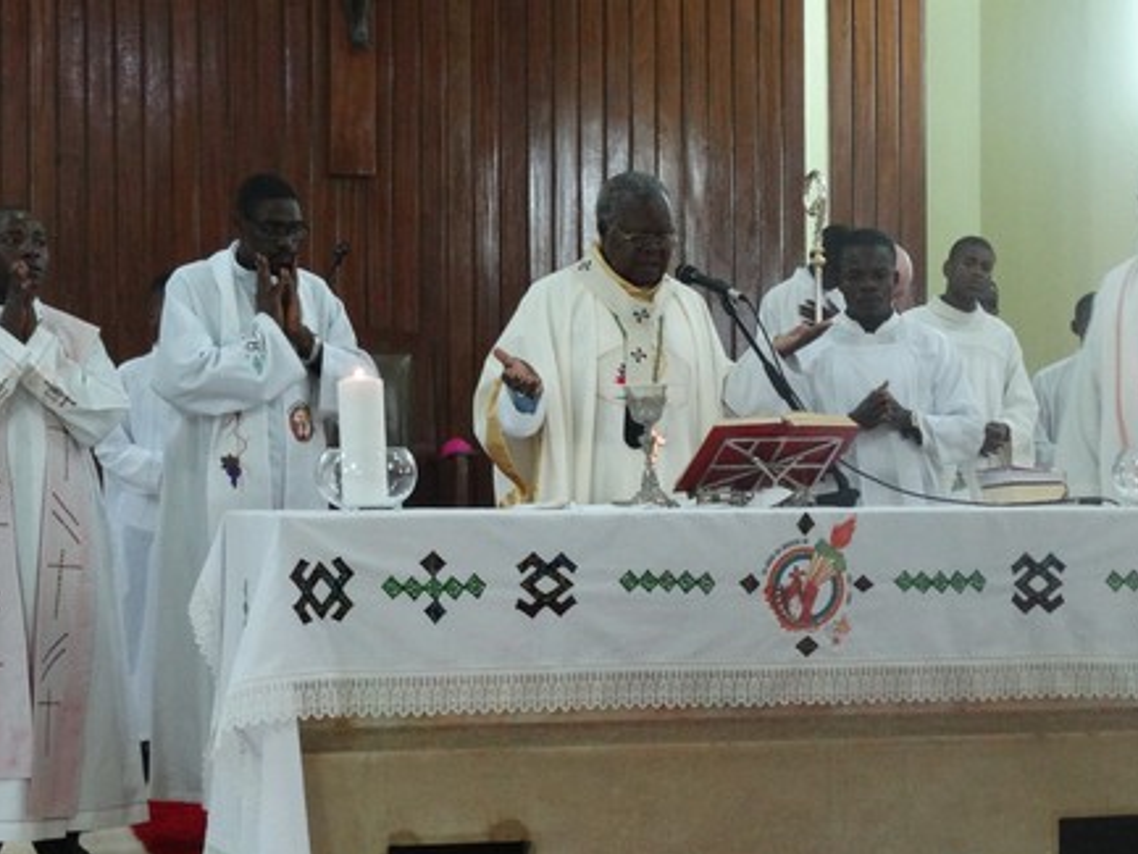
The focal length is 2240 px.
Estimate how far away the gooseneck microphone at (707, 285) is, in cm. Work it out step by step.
Edge pixels: (675, 268), (749, 301)
Physical size parallel to the image plane ~ 16.6 cm
Size in pixels = sqrt((749 - 675)**2 + (301 - 268)**2) = 81 px
Distance = focal length * physical size / size in pixels = 2240 * 16.6 / 81 = 459.1 cm
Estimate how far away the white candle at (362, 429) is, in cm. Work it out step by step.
Edge pixels: (360, 366), (365, 507)
Physical size parallel to the image plane ~ 26.6 cm
Size in pixels = sqrt((365 - 360)**2 + (507 - 366)**2) = 141 px
Distance = focal length * physical size / size in pixels = 2240 * 26.6 / 141 = 422.6 cm
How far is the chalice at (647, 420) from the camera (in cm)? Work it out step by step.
Edge pixels: (645, 384), (653, 505)
Physical size parallel to the image plane ~ 24.7 cm
Size in pixels = sqrt((653 - 645)**2 + (505 - 384)**2) = 121 px
Distance = focal length * physical size / size in pixels = 2240 * 24.7 / 121 = 457.3 cm
